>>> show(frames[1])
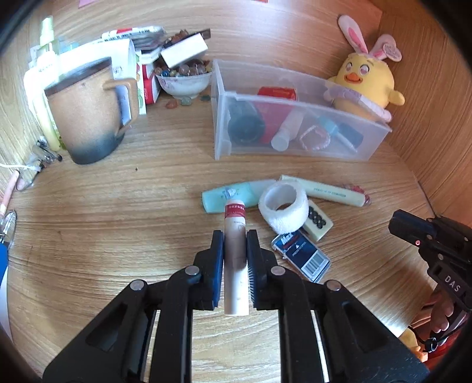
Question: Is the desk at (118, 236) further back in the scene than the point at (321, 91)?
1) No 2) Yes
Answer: 1) No

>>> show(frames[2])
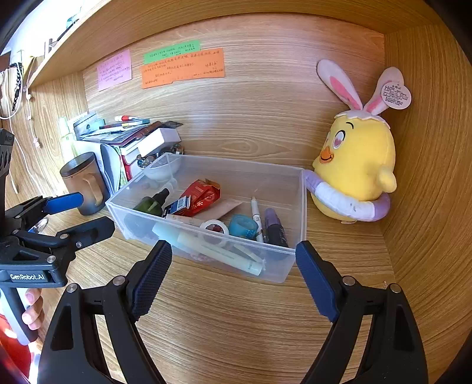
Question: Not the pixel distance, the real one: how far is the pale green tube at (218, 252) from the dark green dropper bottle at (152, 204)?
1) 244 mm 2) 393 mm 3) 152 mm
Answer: 3) 152 mm

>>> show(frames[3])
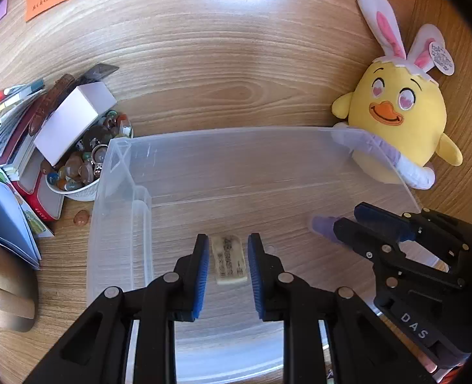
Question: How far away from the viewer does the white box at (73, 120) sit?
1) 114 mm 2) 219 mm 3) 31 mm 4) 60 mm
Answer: 1) 114 mm

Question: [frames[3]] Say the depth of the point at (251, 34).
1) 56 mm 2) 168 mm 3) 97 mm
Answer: 2) 168 mm

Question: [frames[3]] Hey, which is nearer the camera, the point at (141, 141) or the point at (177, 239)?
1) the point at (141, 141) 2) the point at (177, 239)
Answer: 1) the point at (141, 141)

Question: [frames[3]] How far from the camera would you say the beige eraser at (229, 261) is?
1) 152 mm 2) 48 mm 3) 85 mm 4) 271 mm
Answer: 1) 152 mm

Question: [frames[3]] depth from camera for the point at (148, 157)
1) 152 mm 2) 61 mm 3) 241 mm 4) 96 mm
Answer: 1) 152 mm

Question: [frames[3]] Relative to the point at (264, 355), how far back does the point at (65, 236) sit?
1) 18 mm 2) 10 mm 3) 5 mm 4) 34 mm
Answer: 4) 34 mm

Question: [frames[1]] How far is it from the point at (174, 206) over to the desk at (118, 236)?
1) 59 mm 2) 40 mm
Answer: 1) 59 mm

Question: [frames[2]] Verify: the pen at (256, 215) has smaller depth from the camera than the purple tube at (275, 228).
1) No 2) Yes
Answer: 1) No

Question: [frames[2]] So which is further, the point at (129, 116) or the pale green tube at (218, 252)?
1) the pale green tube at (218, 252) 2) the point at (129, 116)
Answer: 2) the point at (129, 116)

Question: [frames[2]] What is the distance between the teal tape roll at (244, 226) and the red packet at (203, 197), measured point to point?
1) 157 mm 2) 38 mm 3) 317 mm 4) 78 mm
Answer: 4) 78 mm

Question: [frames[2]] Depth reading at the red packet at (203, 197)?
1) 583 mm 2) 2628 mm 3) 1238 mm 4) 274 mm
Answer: 4) 274 mm

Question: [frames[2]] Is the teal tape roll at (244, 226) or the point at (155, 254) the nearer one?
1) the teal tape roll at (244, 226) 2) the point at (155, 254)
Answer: 2) the point at (155, 254)

